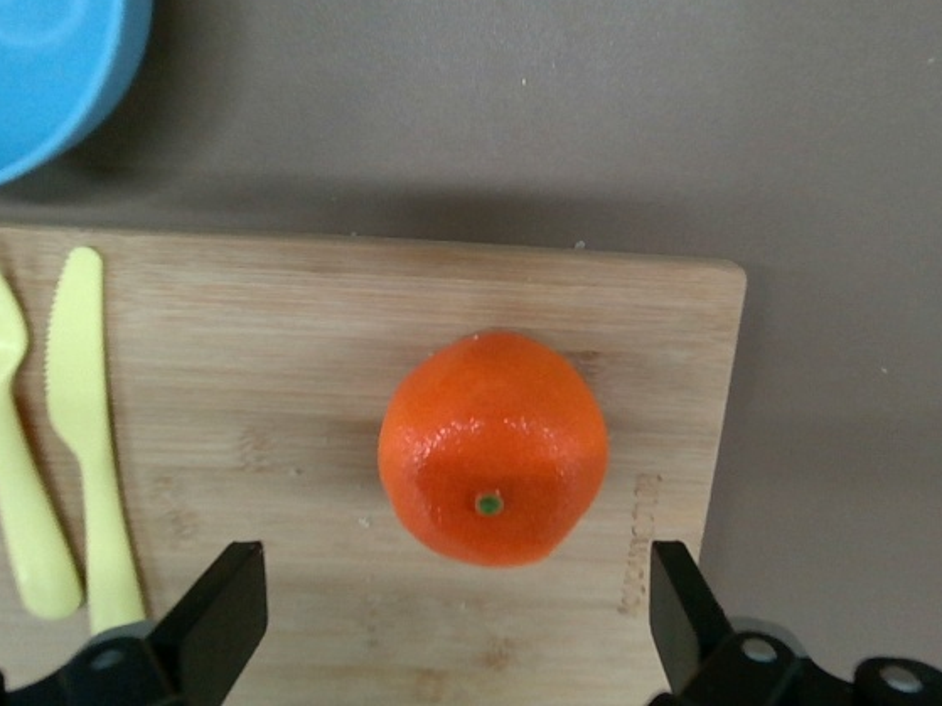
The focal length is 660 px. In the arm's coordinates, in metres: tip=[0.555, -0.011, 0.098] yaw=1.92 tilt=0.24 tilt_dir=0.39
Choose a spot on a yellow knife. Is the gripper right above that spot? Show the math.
Yellow knife: pixel (90, 422)
Going straight down, the gripper lands at: (464, 490)
Gap right in the picture ≈ -0.140 m
Gap up in the picture ≈ -0.001 m
Picture right, in the arm's axes = (cos(yaw), sin(yaw)) = (cos(1.92), sin(1.92)) = (-0.342, 0.940)
Picture up, in the arm's axes = (-sin(yaw), cos(yaw)) = (-0.940, -0.342)
Move = gap right × picture right + gap up × picture up = -0.140 × (-0.342, 0.940) + (-0.001) × (-0.940, -0.342) = (0.049, -0.131) m
Target = tip + move = (0.555, -0.011) + (0.049, -0.131) = (0.604, -0.142) m
Length of the move = √(0.049² + (-0.131)²) = 0.140 m
Lined up (within 0.02 m)? 0.140 ≥ 0.02, so no
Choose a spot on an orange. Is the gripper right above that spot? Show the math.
Orange: pixel (492, 447)
Going straight down, the gripper lands at: (464, 490)
Gap right in the picture ≈ 0.009 m
Gap up in the picture ≈ 0.013 m
Picture right, in the arm's axes = (cos(yaw), sin(yaw)) = (cos(1.92), sin(1.92)) = (-0.342, 0.940)
Picture up, in the arm's axes = (-sin(yaw), cos(yaw)) = (-0.940, -0.342)
Move = gap right × picture right + gap up × picture up = 0.009 × (-0.342, 0.940) + 0.013 × (-0.940, -0.342) = (-0.015, 0.004) m
Target = tip + move = (0.555, -0.011) + (-0.015, 0.004) = (0.540, -0.007) m
Length of the move = √((-0.015)² + 0.004²) = 0.016 m
Lined up (within 0.02 m)? 0.016 < 0.02, so yes
